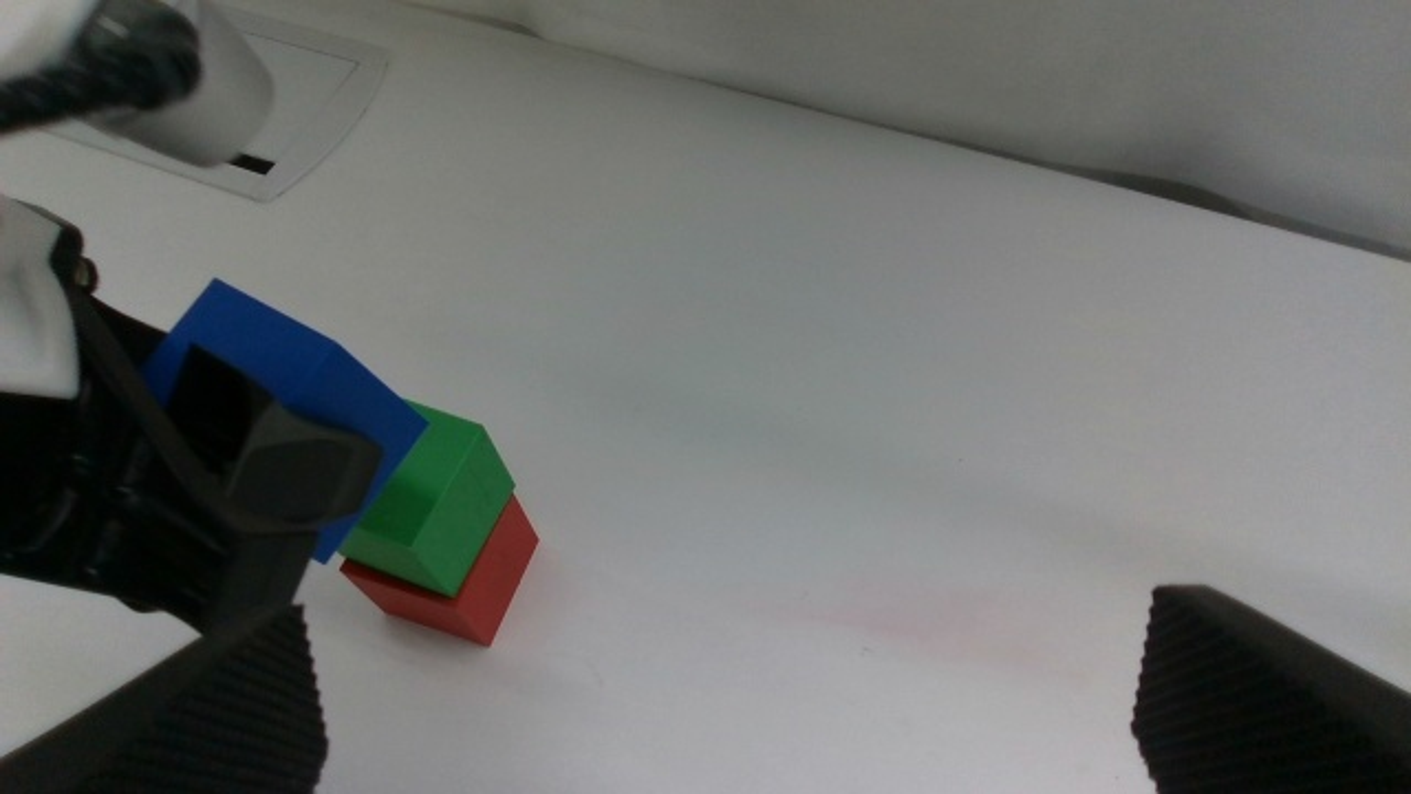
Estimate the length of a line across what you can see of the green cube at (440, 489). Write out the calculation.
True size ~ 6.2 cm
Endpoints: (400, 577), (472, 422)
Size in pixels = sqrt((472 - 400)**2 + (577 - 422)**2) = 171 px
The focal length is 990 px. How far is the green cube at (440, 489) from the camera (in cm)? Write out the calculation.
Distance = focal length * true size / size in pixels = 990 * 6.2 / 171 = 35.9 cm
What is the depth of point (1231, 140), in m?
0.49
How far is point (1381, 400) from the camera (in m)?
0.45
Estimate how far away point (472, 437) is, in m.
0.35
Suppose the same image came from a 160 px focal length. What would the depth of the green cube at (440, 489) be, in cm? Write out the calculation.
Distance = focal length * true size / size in pixels = 160 * 6.2 / 171 = 5.8 cm
